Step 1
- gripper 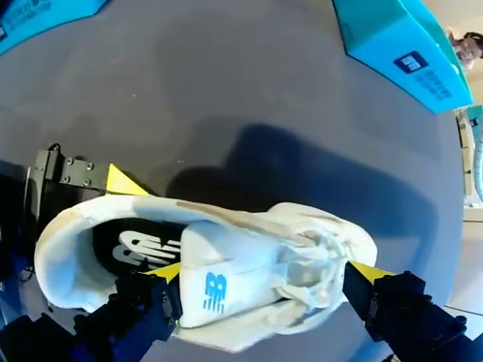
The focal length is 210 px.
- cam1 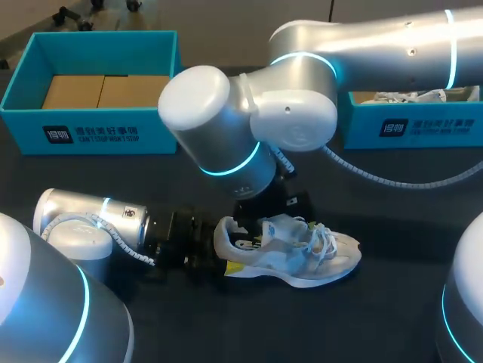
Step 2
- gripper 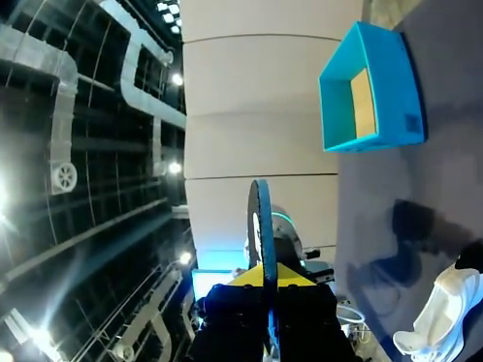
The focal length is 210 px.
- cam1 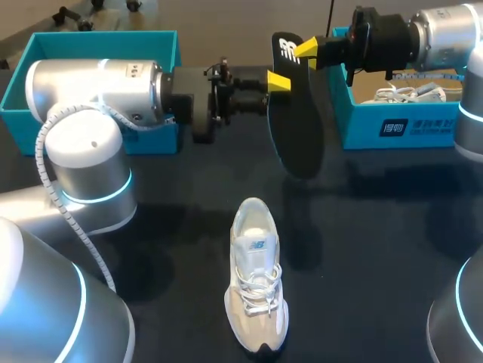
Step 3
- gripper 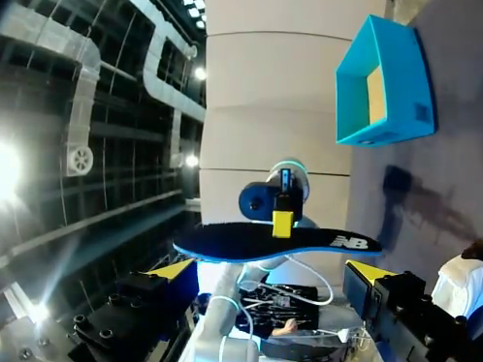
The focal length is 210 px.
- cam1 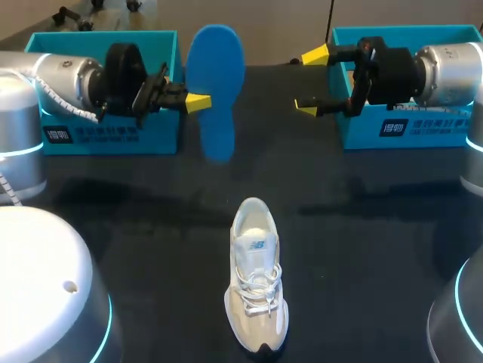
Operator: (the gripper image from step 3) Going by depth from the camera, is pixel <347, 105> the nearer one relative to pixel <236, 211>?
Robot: yep
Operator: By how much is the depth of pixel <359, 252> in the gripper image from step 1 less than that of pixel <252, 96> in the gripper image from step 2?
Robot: 66.7 inches
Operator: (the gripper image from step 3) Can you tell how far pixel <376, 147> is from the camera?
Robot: 23.3 inches
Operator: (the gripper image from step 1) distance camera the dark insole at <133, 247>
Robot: 5.3 inches
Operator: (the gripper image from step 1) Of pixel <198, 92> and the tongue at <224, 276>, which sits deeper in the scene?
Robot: pixel <198, 92>
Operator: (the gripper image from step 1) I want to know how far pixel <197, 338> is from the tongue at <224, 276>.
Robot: 1.6 inches
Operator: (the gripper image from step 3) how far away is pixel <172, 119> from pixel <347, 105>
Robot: 219.3 inches
